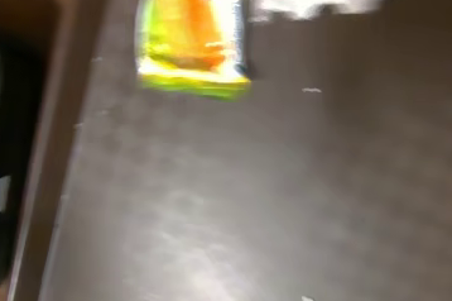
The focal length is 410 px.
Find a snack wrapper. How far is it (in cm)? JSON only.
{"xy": [190, 58], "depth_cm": 21.5}
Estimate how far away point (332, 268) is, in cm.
24.7
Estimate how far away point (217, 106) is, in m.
0.230
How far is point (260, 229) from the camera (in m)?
0.245
